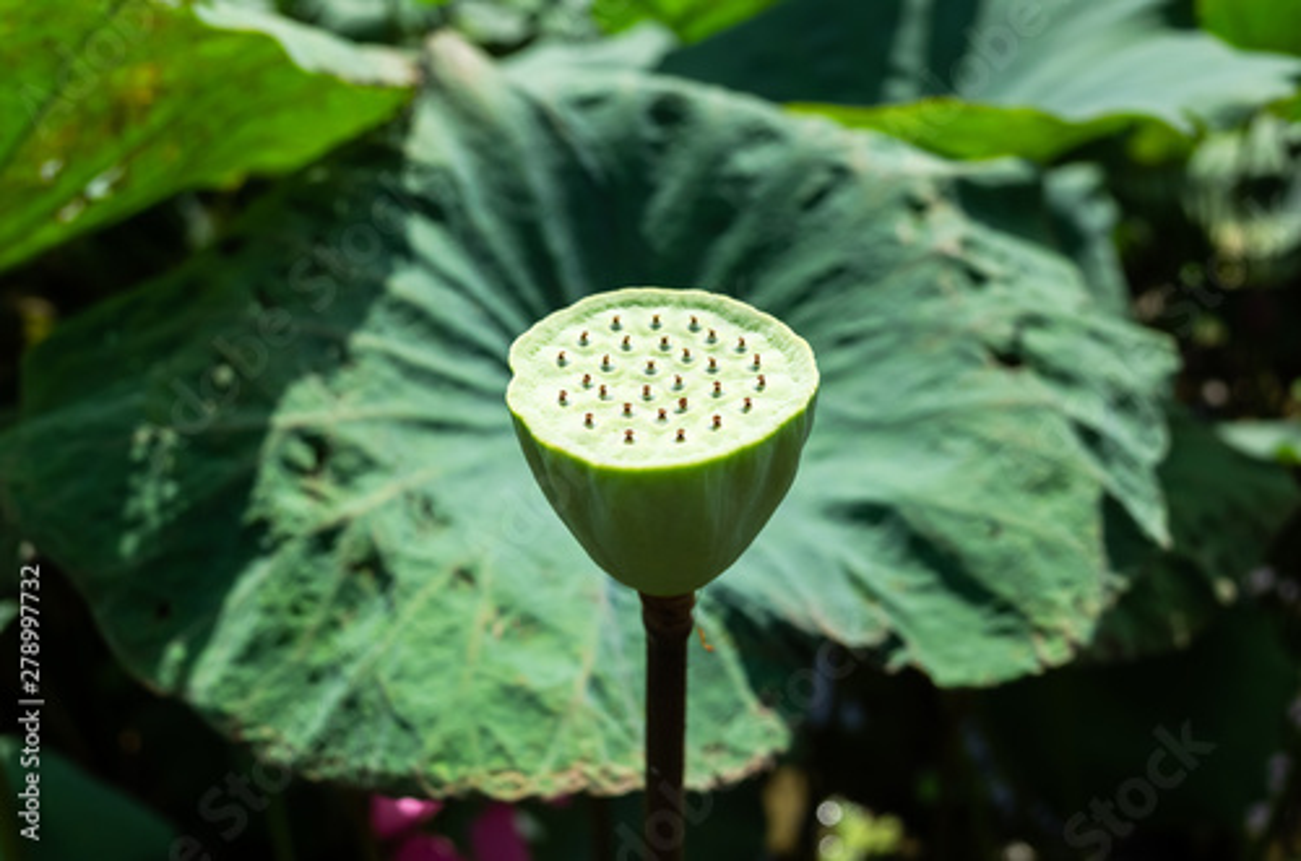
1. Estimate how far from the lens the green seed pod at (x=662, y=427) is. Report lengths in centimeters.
61.5 centimeters
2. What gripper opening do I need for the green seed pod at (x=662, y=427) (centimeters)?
8.5 centimeters
